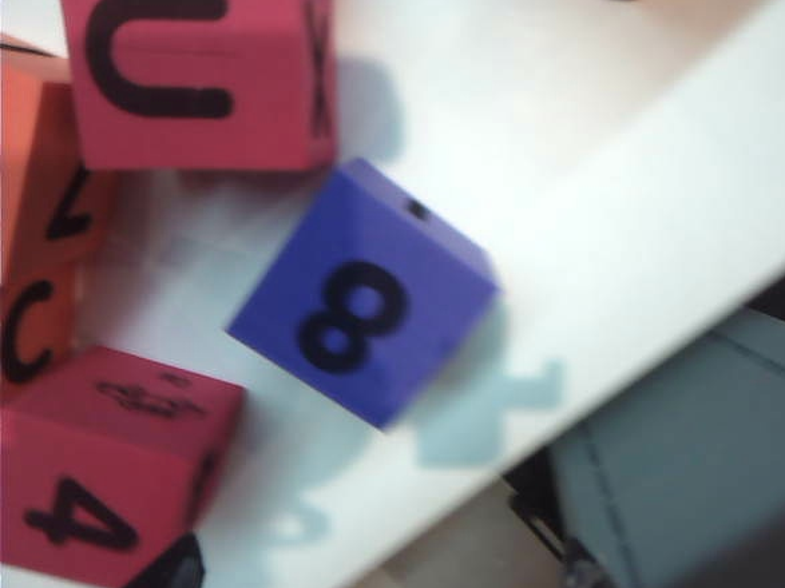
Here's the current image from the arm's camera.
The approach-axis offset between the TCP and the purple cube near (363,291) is 6.7 centimeters.
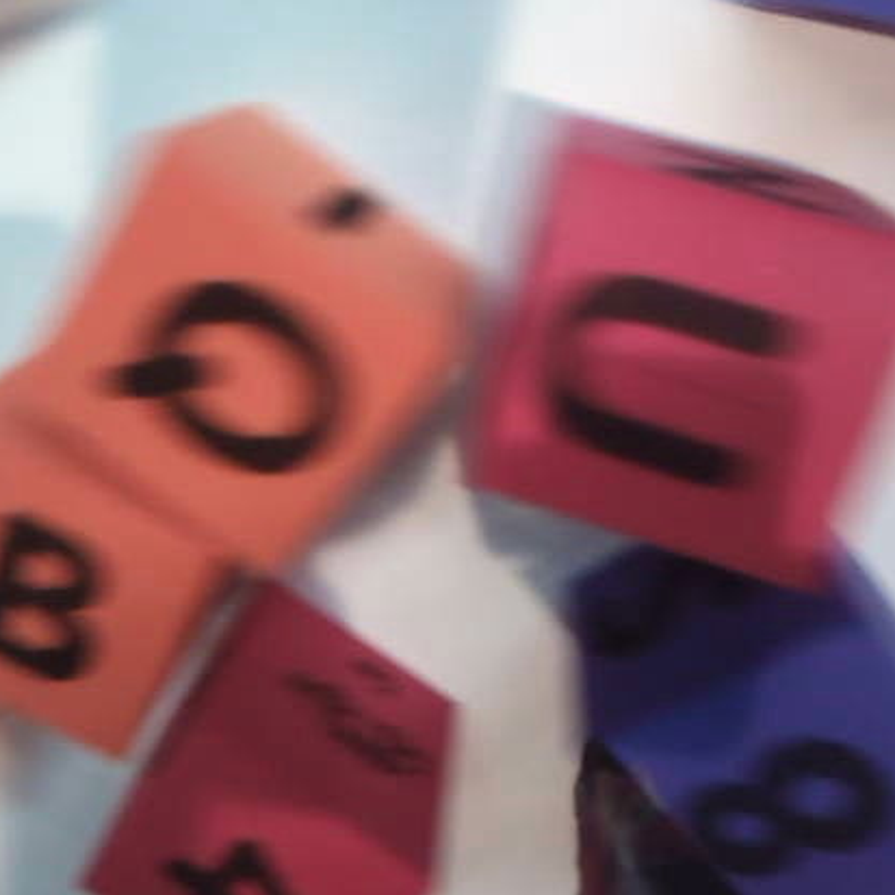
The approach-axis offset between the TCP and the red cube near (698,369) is 5.0 centimeters.
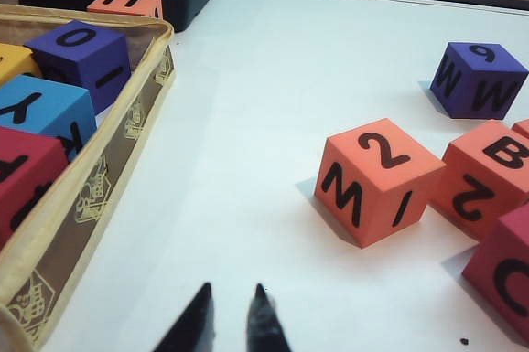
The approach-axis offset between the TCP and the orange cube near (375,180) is 12.2 centimeters.
